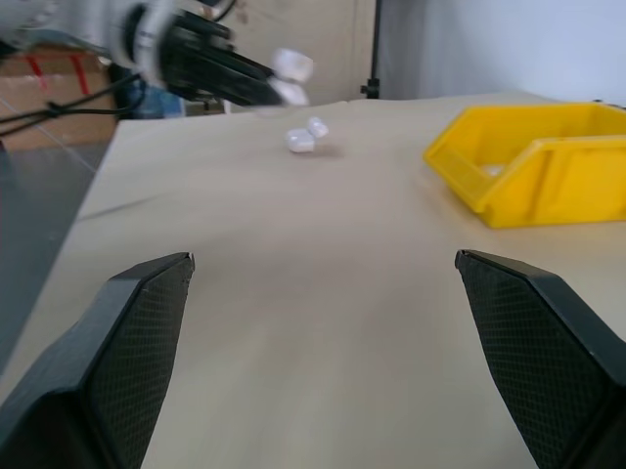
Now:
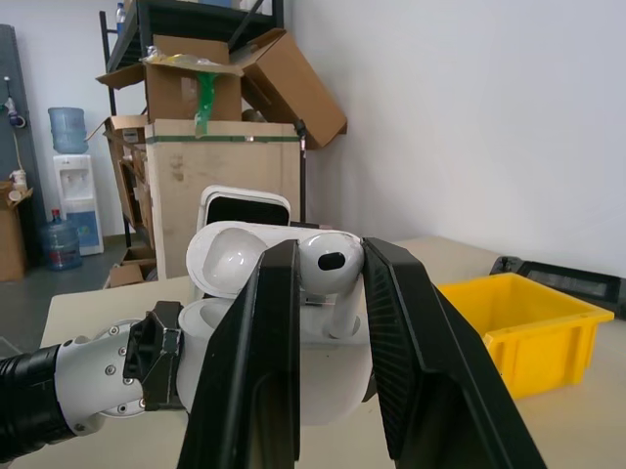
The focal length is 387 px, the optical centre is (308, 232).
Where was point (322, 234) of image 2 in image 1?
moved
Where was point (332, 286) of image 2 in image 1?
moved
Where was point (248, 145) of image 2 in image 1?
out of view
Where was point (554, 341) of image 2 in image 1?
[621, 162]
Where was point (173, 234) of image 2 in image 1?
hidden
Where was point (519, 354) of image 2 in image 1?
[571, 170]
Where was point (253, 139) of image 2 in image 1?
out of view
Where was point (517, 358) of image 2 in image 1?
[568, 174]
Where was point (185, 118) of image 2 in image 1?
out of view
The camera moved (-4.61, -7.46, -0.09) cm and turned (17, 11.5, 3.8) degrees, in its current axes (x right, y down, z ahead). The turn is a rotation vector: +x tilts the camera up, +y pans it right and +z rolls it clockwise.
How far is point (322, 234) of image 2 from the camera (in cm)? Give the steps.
Match in image 1: it moved, so can't triangulate
Depth ≈ 9.8 cm
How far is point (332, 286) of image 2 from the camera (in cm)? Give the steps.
Match in image 1: it moved, so can't triangulate
Depth ≈ 9.6 cm
